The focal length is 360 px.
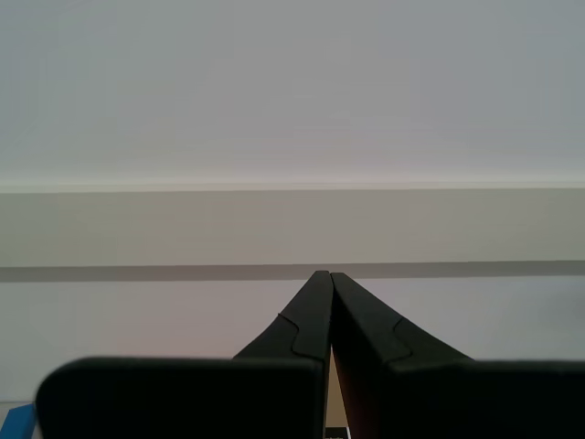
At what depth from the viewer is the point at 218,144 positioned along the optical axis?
0.405 meters

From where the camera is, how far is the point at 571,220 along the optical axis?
42.2cm

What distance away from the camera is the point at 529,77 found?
368mm

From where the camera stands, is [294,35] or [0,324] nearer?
[294,35]

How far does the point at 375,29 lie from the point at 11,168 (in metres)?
0.433

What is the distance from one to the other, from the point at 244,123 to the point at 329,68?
10.6 cm

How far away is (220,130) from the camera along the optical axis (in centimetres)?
39.8

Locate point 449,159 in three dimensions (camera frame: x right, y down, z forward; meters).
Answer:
(0.178, -0.068, 0.409)

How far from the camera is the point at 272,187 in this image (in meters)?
0.414

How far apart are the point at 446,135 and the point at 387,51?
0.114 metres

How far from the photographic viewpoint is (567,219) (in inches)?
16.58

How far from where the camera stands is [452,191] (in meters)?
0.408

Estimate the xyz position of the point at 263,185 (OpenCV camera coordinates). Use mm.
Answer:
(-33, -40, 420)

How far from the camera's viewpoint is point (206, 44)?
35.7 cm

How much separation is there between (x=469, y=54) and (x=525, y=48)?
54mm

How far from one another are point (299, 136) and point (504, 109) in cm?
22.1

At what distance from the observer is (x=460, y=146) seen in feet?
1.321

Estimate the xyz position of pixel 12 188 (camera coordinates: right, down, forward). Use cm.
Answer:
(-33.2, -3.6, 42.4)

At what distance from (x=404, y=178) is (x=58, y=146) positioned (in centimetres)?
39.7

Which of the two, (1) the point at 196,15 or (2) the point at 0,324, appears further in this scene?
(2) the point at 0,324
